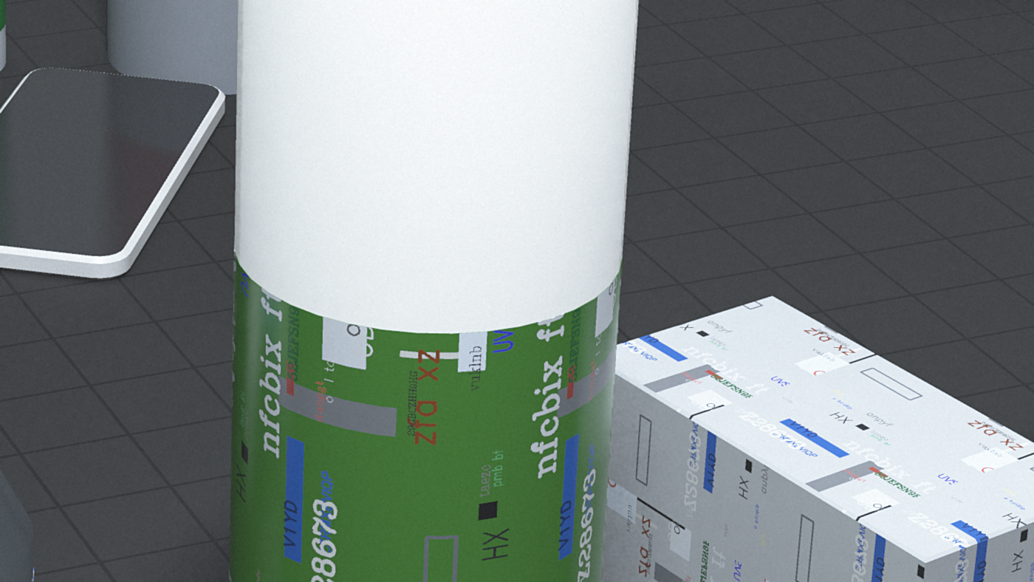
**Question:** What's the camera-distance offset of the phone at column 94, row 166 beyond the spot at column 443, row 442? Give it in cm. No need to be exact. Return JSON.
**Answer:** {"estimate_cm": 42}

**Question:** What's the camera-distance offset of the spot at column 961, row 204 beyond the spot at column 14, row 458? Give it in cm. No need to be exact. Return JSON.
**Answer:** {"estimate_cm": 19}

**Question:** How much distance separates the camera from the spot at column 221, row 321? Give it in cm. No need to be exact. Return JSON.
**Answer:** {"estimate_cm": 116}

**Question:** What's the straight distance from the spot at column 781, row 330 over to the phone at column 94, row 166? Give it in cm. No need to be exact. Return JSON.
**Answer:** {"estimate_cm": 32}

